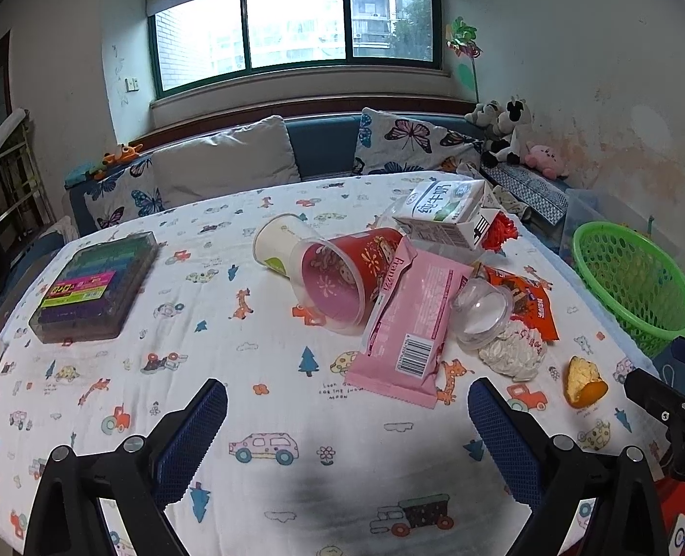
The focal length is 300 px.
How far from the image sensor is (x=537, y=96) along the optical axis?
102.7cm

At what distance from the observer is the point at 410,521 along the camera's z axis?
14.7 centimetres

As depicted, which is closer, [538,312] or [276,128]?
[538,312]

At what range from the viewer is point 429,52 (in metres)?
1.708

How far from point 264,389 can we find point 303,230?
179 millimetres

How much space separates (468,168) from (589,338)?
1104 mm

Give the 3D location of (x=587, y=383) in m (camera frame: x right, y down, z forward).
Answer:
(0.213, 0.087, 0.184)

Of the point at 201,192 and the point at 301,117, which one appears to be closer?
the point at 201,192

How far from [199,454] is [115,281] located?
35.8 cm

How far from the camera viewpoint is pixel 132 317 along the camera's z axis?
0.322 metres

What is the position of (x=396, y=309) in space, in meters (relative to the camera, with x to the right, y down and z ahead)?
(0.042, 0.024, 0.233)

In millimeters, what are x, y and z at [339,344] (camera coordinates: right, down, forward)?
(-3, 62, 276)

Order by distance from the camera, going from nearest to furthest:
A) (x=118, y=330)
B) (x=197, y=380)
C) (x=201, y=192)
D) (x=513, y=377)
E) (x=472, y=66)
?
(x=513, y=377)
(x=197, y=380)
(x=118, y=330)
(x=201, y=192)
(x=472, y=66)

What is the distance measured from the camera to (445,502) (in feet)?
0.508

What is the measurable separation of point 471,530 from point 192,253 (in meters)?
0.486

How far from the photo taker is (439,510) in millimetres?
150

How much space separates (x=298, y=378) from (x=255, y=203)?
40.8 cm

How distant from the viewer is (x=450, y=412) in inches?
8.35

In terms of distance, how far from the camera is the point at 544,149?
1.026m

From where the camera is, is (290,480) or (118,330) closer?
(290,480)

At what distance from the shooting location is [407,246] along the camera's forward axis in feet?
0.803

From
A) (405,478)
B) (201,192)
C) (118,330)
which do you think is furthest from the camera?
(201,192)

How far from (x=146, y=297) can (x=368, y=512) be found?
37.6cm
